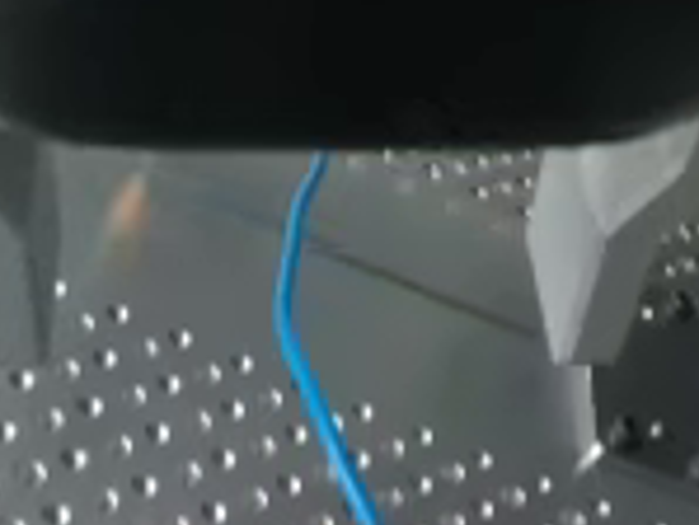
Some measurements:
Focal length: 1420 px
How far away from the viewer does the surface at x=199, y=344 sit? About 17 inches
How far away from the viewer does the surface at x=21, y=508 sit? About 14 inches
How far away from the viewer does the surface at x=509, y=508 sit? About 17 inches
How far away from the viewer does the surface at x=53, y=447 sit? About 14 inches
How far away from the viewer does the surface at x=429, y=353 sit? About 18 inches
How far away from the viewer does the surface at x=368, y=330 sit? About 18 inches
